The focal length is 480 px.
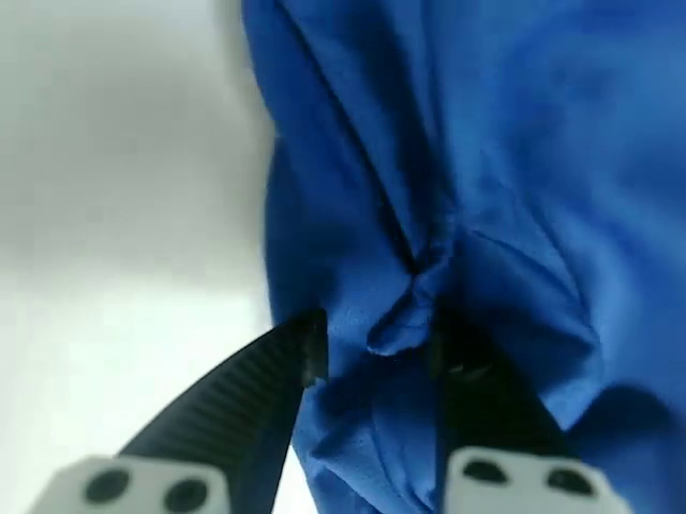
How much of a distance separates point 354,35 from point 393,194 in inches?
1.49

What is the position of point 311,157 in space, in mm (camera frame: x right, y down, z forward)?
(-10, -25, 120)

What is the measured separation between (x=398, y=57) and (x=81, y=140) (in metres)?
0.079

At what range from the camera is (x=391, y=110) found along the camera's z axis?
11.6 centimetres

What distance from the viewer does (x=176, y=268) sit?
134 mm

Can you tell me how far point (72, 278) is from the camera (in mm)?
131

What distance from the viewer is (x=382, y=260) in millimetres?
126

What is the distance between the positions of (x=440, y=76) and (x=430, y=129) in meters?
0.012

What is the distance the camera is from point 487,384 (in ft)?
0.325

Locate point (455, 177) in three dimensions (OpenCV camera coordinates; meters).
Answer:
(0.025, -0.020, 0.118)

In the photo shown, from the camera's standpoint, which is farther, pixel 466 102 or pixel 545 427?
pixel 466 102

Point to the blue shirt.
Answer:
(515, 161)

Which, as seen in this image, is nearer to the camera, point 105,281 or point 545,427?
point 545,427

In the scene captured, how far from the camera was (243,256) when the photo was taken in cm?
13.5

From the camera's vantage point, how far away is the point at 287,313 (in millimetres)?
134

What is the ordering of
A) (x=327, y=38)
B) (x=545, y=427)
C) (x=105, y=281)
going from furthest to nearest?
1. (x=105, y=281)
2. (x=327, y=38)
3. (x=545, y=427)

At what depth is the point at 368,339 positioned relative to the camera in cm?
13.3

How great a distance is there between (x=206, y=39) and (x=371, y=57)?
0.039 meters
